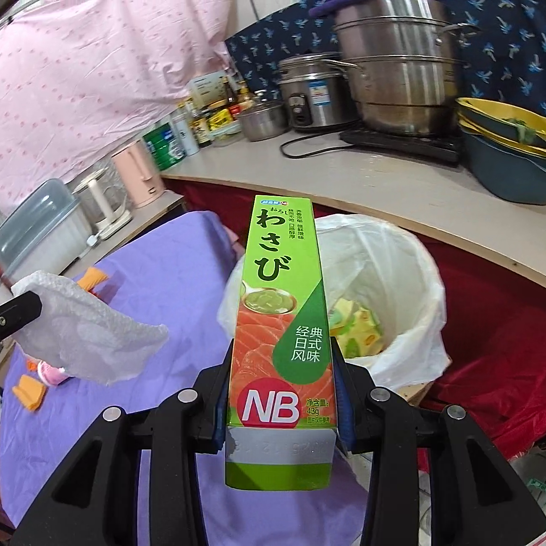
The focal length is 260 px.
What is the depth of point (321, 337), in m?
0.10
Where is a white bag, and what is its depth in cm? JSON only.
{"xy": [405, 269], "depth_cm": 32.7}
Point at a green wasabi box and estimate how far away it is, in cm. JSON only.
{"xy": [281, 303], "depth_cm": 11.2}
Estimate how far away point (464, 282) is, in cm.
34.4
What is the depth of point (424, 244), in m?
0.32
